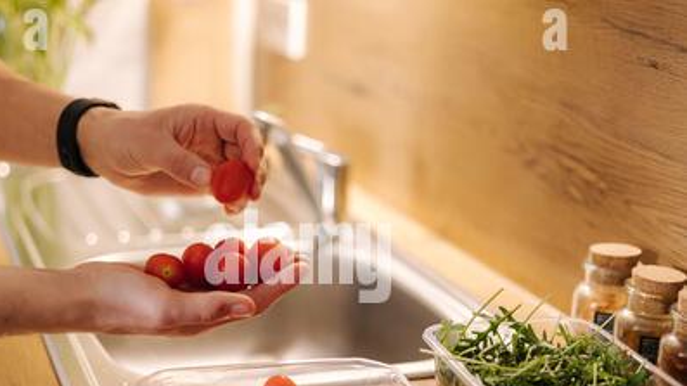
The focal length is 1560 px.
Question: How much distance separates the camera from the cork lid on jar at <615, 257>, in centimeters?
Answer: Approximately 116.6cm.

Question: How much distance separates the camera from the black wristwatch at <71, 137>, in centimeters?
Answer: Approximately 126.8cm.

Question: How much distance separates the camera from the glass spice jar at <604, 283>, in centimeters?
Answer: Approximately 118.0cm.

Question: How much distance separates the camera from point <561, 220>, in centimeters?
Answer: Approximately 132.6cm.

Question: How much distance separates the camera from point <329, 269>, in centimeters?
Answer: Approximately 151.4cm.

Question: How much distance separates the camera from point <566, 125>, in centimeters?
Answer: Approximately 130.5cm.

